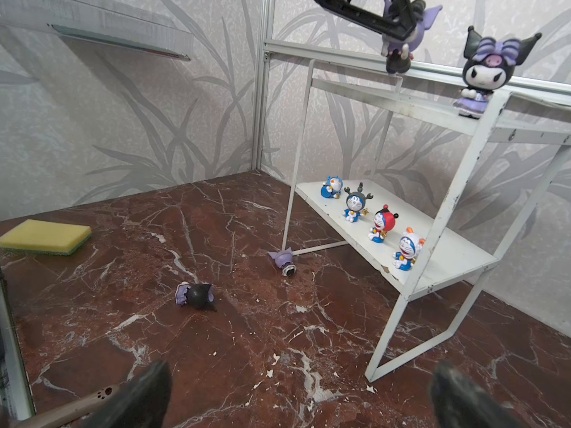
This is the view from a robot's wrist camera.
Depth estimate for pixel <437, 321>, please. 47.5 cm.
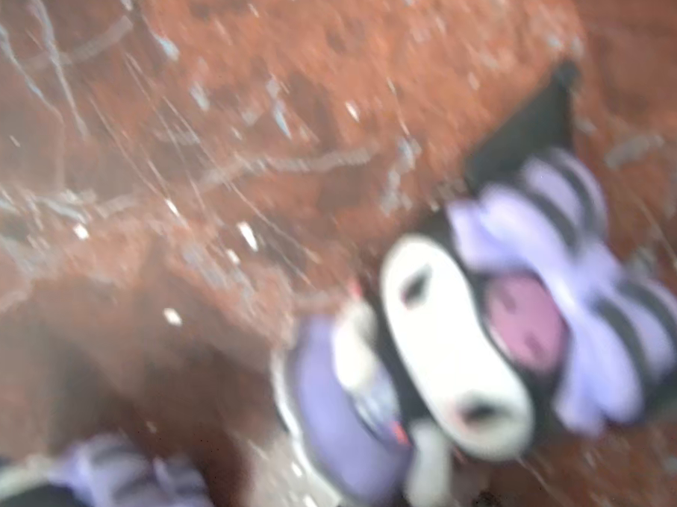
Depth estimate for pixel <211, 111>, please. 11.5 cm.
